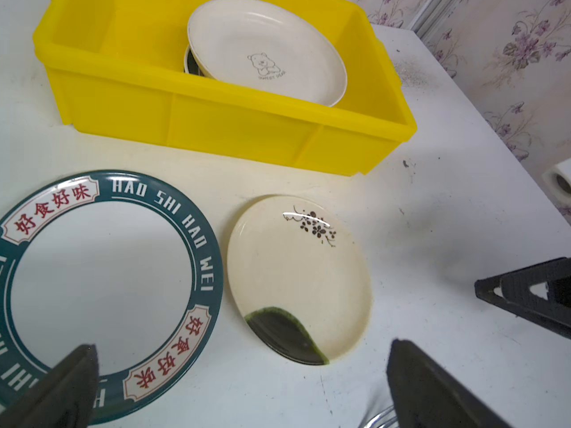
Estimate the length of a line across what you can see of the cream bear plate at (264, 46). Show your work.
True size ~ 20.2 cm
Edges: (187, 28), (344, 65)
Size in pixels = sqrt((344 - 187)**2 + (65 - 28)**2) = 161 px
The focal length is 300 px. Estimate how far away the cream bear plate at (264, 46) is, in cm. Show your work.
Distance = focal length * true size / size in pixels = 300 * 20.2 / 161 = 37.6 cm
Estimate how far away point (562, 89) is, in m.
0.565
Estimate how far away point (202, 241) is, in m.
0.274
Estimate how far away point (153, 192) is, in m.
0.284
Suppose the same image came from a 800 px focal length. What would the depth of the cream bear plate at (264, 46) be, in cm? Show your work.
Distance = focal length * true size / size in pixels = 800 * 20.2 / 161 = 100.4 cm
